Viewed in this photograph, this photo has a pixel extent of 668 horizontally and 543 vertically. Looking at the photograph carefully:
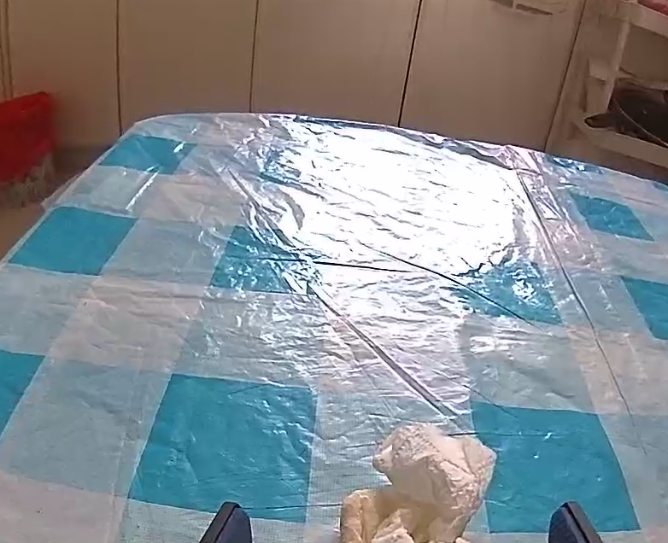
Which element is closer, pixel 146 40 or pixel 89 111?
pixel 146 40

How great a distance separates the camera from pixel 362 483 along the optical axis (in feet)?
0.488

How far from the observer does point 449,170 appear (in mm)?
364

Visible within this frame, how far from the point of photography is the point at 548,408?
0.593ft

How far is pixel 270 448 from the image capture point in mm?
158

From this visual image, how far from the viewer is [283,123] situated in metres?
0.405

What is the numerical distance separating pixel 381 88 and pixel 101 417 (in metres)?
1.146

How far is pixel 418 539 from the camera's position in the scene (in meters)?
0.110

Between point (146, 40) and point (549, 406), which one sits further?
point (146, 40)

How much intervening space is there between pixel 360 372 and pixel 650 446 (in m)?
0.116

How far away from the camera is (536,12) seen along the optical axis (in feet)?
3.356

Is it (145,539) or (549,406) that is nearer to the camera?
(145,539)

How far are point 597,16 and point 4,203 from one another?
1.454m

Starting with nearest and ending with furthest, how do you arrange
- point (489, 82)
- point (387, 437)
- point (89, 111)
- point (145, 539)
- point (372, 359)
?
point (145, 539), point (387, 437), point (372, 359), point (489, 82), point (89, 111)

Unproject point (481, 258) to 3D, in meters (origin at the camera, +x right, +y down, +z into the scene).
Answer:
(0.076, -0.008, 0.268)

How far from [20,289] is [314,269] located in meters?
0.140

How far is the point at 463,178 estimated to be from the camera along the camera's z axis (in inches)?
14.01

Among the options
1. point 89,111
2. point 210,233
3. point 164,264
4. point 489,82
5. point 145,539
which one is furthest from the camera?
point 89,111

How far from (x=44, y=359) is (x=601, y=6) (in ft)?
3.847

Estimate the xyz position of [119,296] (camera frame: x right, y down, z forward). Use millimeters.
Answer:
(-94, 8, 217)

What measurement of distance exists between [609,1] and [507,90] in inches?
13.16

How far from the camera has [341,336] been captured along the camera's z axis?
0.679 feet

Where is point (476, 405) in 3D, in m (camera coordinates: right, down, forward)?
(0.051, 0.048, 0.179)
